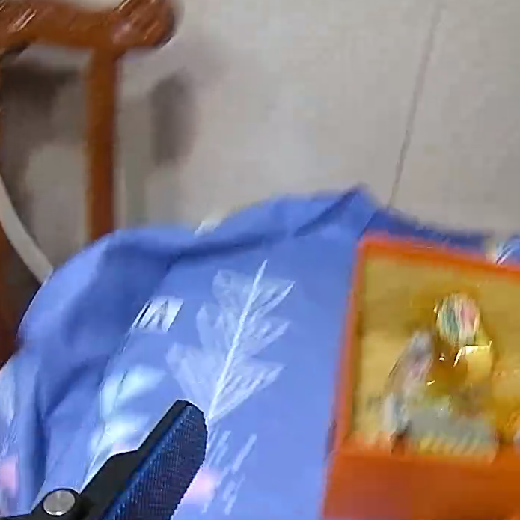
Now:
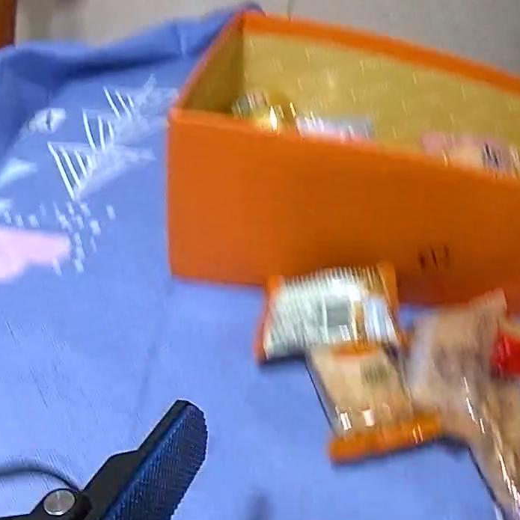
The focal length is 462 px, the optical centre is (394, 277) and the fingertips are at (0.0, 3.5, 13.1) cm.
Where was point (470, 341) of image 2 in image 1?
out of view
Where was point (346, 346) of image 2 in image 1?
out of view
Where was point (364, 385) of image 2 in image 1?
out of view
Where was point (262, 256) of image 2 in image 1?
[408, 514]
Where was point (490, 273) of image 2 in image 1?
out of view
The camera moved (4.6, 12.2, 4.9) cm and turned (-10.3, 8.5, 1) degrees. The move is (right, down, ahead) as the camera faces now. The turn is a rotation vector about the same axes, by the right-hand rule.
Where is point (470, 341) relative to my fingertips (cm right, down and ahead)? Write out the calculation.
Match in image 1: out of view, so can't triangulate
Depth by eye ≈ 24.9 cm
Right of the camera = (x − centre x) × depth ÷ focal length = (470 − 394) × 24.9 ÷ 462 = 4.1 cm
Down from the camera = (y − centre y) × depth ÷ focal length = (341 − 277) × 24.9 ÷ 462 = 3.4 cm
Offset = (right, down, depth) − fingertips = (4.1, 3.4, 24.9) − (0.0, 3.5, 13.1) = (4.1, -0.1, 11.8) cm
Between the fingers? no
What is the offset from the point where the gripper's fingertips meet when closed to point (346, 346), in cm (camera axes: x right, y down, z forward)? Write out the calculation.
Match in image 1: out of view, so can't triangulate
Depth by eye ≈ 23.1 cm
Right of the camera = (x − centre x) × depth ÷ focal length = (346 − 394) × 23.1 ÷ 462 = -2.4 cm
Down from the camera = (y − centre y) × depth ÷ focal length = (346 − 277) × 23.1 ÷ 462 = 3.5 cm
Offset = (right, down, depth) − fingertips = (-2.4, 3.5, 23.1) − (0.0, 3.5, 13.1) = (-2.4, 0.0, 10.0) cm
Between the fingers? no
